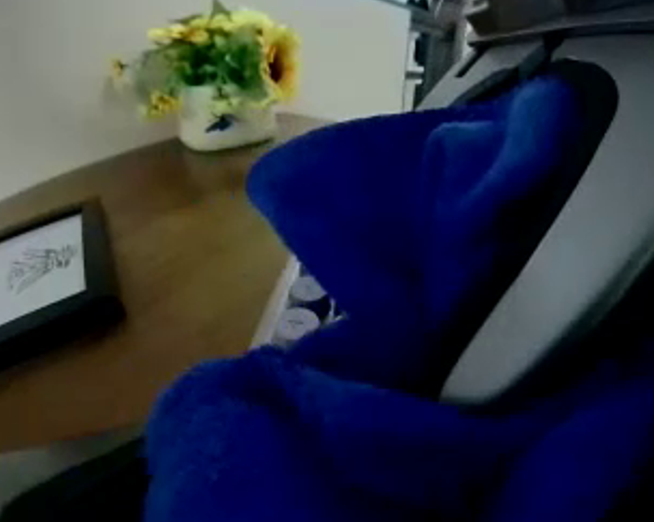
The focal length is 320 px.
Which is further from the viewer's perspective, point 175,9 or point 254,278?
point 175,9

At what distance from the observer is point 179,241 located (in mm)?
220

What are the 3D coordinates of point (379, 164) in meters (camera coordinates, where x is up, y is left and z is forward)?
(0.029, -0.015, 0.092)

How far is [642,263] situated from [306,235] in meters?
0.077

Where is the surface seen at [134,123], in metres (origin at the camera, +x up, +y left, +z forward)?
(0.186, 0.265, 0.395)

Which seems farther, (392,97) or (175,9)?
(392,97)

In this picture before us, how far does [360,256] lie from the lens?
3.50 inches

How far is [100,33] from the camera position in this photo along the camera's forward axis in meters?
0.307

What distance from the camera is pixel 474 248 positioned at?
74 millimetres

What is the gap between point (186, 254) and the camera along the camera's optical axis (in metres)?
0.208

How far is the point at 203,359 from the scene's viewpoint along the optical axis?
13.9 cm

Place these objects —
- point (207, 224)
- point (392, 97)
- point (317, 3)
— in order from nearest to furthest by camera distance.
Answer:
point (207, 224) → point (317, 3) → point (392, 97)

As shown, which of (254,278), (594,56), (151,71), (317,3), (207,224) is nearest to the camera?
(594,56)

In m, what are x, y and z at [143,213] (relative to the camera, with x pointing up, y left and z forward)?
(0.039, 0.154, 0.254)

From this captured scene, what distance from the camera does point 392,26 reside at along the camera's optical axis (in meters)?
0.762

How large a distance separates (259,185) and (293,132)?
16.80 inches

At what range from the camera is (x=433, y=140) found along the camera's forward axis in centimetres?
8.1

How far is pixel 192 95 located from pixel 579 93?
1.295 ft

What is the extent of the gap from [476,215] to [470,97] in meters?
0.055

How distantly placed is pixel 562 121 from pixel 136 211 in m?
0.295

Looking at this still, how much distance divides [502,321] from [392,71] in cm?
98.1

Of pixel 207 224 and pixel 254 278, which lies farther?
pixel 207 224

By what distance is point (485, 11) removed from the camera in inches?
3.79
